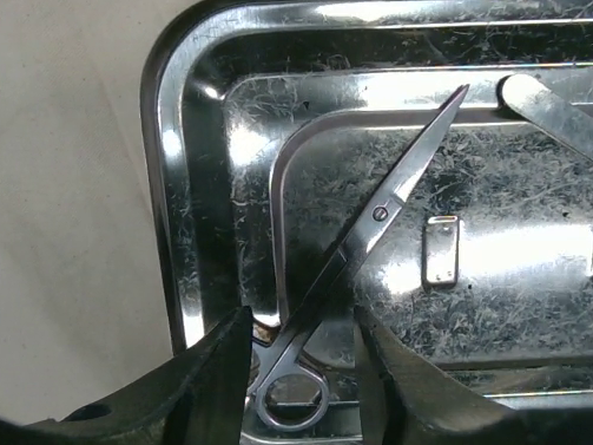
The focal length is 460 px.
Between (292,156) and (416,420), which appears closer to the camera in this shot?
(416,420)

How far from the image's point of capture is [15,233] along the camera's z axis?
0.164 meters

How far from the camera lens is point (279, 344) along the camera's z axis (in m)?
0.167

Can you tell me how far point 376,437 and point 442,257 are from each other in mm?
85

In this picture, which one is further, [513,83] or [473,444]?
[513,83]

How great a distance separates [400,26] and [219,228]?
86 mm

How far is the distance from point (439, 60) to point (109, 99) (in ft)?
0.344

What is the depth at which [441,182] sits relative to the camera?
150mm

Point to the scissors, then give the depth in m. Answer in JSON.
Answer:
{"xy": [353, 268], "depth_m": 0.159}

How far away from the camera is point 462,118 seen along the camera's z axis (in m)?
0.145

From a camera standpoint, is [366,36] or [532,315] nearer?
[366,36]

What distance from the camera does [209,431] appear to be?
0.086 m

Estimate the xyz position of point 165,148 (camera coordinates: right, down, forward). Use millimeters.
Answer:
(-41, -24, 150)

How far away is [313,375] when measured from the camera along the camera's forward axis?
0.169m

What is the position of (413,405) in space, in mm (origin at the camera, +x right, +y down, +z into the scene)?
(18, 28, 69)

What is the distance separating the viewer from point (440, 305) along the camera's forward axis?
0.161m

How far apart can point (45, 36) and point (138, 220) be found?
0.063 meters

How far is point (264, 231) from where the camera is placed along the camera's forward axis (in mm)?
157
